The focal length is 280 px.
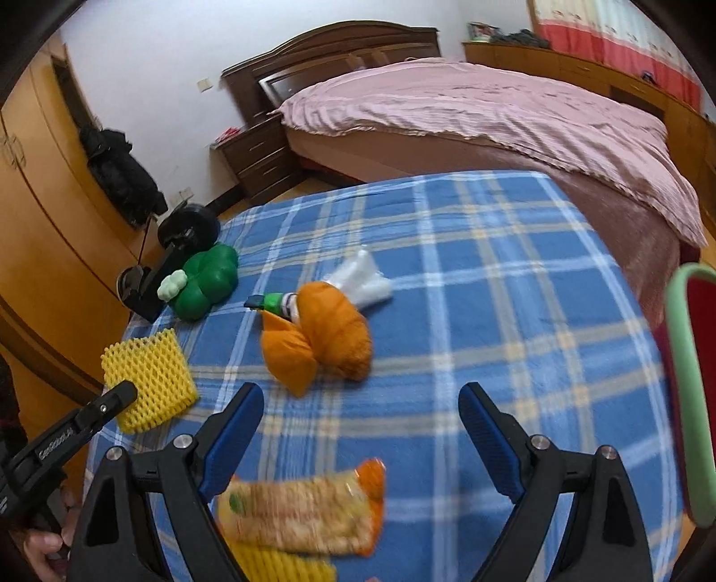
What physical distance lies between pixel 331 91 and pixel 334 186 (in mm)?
640

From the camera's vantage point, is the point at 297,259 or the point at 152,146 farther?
the point at 152,146

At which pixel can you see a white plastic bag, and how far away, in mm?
[362, 278], 181 mm

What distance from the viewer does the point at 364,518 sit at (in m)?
0.104

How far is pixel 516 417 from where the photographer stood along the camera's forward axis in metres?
0.124

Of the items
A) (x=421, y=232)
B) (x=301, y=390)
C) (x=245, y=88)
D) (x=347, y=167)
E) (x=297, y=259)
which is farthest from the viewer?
(x=245, y=88)

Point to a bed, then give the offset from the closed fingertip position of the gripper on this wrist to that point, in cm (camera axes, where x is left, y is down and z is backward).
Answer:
(492, 117), offset (-36.6, -57.1, -42.0)

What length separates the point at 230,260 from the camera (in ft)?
0.838

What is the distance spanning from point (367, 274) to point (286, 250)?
122mm

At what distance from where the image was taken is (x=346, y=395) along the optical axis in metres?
0.161

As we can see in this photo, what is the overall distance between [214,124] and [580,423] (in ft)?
6.984

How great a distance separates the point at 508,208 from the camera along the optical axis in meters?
0.223

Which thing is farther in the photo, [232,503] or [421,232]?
[421,232]

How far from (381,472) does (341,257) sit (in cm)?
17.6

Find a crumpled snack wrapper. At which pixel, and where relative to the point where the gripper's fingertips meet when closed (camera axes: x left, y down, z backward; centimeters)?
(304, 511), offset (2.8, 6.1, 2.2)

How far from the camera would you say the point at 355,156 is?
104.5cm

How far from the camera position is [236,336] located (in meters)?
0.215

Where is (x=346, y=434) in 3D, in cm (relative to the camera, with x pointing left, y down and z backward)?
(0.7, 7.0, -14.6)

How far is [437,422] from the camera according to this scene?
0.448 ft

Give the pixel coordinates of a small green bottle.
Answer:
[273, 305]

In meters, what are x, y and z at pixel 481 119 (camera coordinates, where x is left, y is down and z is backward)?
(-0.341, -0.536, -0.572)
